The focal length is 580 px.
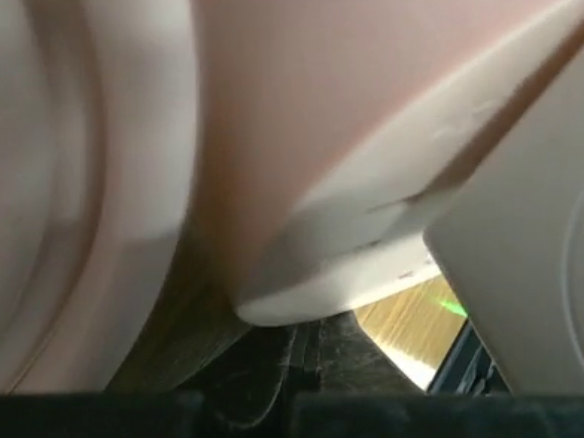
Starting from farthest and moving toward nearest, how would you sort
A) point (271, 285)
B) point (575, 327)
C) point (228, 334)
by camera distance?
point (228, 334)
point (271, 285)
point (575, 327)

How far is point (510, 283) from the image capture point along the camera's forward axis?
65 mm

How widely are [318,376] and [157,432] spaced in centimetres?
5.2

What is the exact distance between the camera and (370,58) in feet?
0.20

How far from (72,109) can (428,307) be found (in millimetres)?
216

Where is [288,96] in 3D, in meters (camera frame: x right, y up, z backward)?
(0.000, 0.014, -0.068)

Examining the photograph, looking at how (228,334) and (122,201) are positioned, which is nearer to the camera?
(122,201)

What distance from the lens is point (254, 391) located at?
78mm

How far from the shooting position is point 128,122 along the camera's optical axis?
0.07 meters

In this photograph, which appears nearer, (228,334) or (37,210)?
(37,210)

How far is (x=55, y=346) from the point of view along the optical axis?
0.258 ft

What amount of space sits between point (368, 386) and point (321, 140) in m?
0.04

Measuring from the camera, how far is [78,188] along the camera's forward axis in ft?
0.25

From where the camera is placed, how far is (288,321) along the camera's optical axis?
10.9 cm

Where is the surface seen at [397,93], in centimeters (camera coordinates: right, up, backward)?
(1.1, 1.3, -6.1)

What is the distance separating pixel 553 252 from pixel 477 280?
0.038ft

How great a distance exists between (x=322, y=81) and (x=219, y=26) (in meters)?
0.02

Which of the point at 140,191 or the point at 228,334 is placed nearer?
the point at 140,191

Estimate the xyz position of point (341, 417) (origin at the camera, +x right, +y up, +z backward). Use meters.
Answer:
(0.003, -0.011, -0.033)

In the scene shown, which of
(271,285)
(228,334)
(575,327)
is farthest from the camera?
(228,334)

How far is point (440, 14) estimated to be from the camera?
2.31 inches

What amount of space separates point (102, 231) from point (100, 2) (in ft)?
0.09

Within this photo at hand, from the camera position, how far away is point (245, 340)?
0.331 ft
